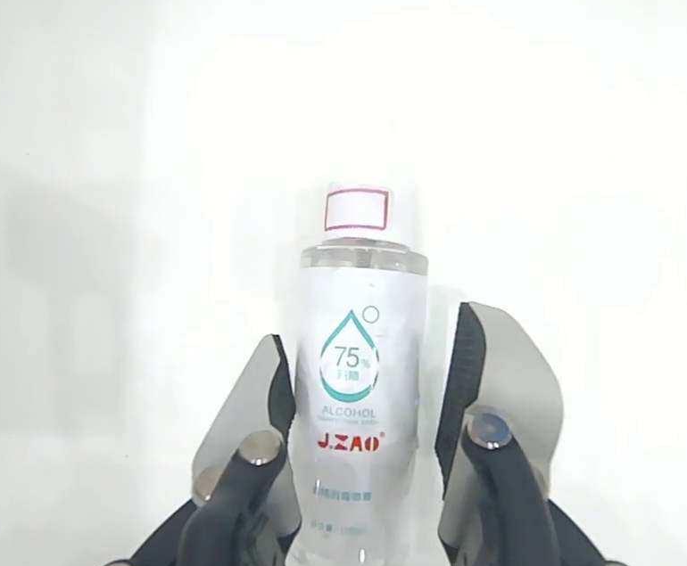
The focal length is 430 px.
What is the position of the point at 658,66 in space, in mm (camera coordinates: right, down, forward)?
(128, -89, 162)

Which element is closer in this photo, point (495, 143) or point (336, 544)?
point (336, 544)

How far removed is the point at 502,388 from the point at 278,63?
161mm

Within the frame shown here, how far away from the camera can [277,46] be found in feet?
0.61

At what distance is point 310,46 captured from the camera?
0.606 ft

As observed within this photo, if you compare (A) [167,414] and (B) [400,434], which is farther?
(A) [167,414]

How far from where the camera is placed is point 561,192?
0.17m

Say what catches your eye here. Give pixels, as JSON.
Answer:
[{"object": "white worktop", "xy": [53, 205]}]

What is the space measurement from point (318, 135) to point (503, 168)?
7.7 centimetres

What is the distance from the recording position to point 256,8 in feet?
0.62

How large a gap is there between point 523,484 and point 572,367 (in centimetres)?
10.6

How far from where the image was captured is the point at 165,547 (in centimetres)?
7.8

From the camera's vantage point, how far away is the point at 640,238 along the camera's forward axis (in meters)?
0.16

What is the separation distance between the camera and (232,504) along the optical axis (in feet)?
0.25

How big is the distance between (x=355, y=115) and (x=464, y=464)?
0.14 metres

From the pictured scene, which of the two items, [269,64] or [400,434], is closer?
[400,434]

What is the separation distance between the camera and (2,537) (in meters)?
0.19

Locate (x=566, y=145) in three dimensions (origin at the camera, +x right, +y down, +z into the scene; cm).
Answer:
(9.0, -5.6, 16.7)
